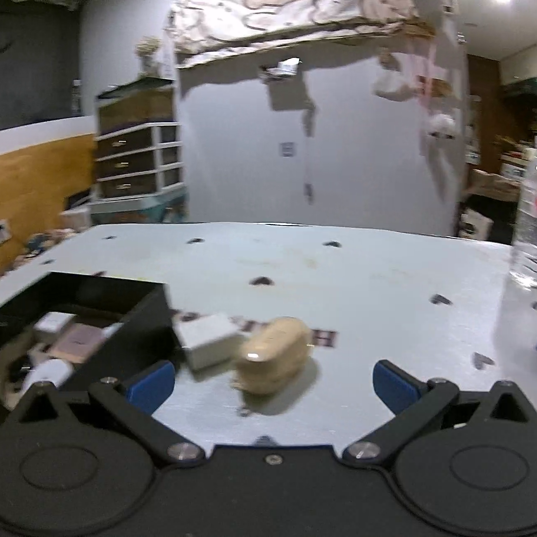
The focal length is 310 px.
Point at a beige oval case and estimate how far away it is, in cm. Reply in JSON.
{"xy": [274, 357], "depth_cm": 22.0}
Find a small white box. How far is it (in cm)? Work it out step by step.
Location: (210, 339)
Edges: (183, 348), (238, 329)
Apparent span = √((238 - 183)² + (348 - 329)²) = 58 px
Actual span ≈ 5.1 cm
Distance = focal length × actual span / apparent span = 310 × 5.1 / 58 = 27.3 cm
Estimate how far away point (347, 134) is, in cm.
100.7
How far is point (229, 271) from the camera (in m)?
0.444
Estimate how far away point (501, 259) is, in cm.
44.1
